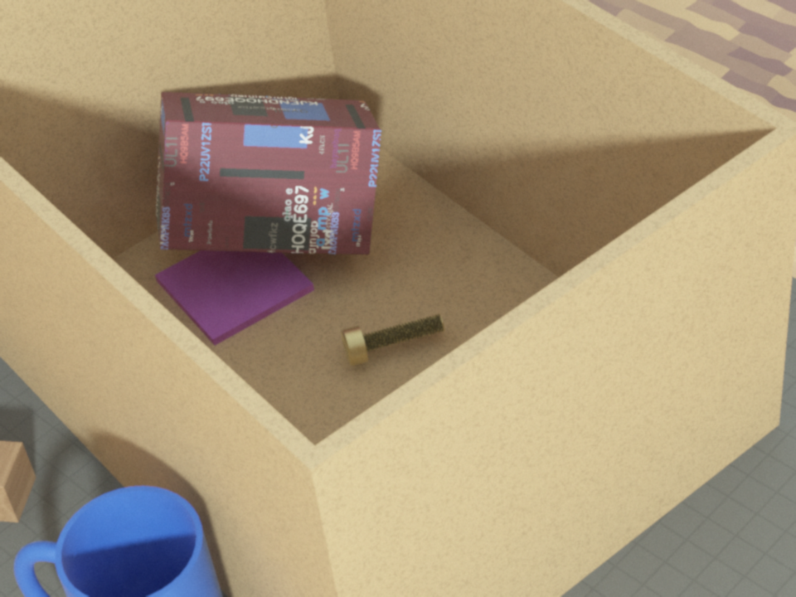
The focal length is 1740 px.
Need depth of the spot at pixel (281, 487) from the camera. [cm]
76.1cm

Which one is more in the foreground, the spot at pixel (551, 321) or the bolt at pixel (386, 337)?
The spot at pixel (551, 321)

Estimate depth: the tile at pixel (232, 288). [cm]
109.7cm

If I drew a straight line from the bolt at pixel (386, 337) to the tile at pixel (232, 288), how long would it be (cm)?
11.5cm

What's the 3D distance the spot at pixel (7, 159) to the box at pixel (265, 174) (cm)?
15.3cm

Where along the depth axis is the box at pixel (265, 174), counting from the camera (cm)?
105.0cm

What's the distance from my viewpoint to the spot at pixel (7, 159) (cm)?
103.8cm

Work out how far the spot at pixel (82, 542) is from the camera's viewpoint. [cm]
86.7cm

